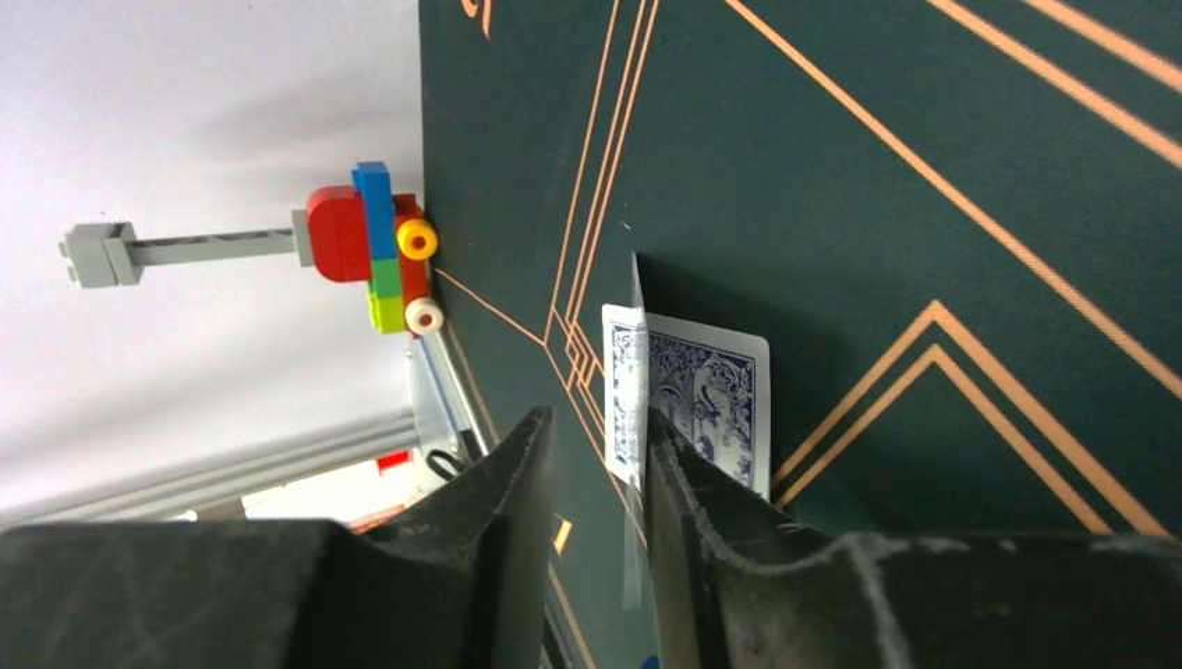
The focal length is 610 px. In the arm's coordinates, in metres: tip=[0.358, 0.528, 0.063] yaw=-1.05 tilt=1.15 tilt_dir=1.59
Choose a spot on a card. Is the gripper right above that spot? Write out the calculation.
Card: pixel (707, 361)
Spot straight below the gripper: (721, 416)
Offset right in the image: about -0.007 m
Offset up in the image: about 0.013 m
Image right, in the arm's axes = (cos(yaw), sin(yaw)) = (cos(-1.05), sin(-1.05)) = (0.498, -0.867)
Image up, in the arm's axes = (-sin(yaw), cos(yaw)) = (0.867, 0.498)
Move = offset right * image right + offset up * image up = -0.007 * (0.498, -0.867) + 0.013 * (0.867, 0.498) = (0.008, 0.013) m
Goal = tip + move = (0.358, 0.528) + (0.008, 0.013) = (0.366, 0.541) m
Distance to move = sqrt(0.008^2 + 0.013^2) = 0.015 m
Lined up (within 0.02 m)? 0.015 < 0.02, so yes
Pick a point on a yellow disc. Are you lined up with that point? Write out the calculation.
Yellow disc: pixel (416, 233)
Spot straight below the gripper: (721, 416)
Offset right in the image: about -0.328 m
Offset up in the image: about -0.002 m
Image right, in the arm's axes = (cos(yaw), sin(yaw)) = (cos(-1.05), sin(-1.05)) = (0.498, -0.867)
Image up, in the arm's axes = (-sin(yaw), cos(yaw)) = (0.867, 0.498)
Move = offset right * image right + offset up * image up = -0.328 * (0.498, -0.867) + (-0.002) * (0.867, 0.498) = (-0.165, 0.283) m
Goal = tip + move = (0.358, 0.528) + (-0.165, 0.283) = (0.193, 0.811) m
Distance to move = sqrt((-0.165)^2 + 0.283^2) = 0.328 m
Lined up (within 0.02 m)? 0.328 >= 0.02, so no
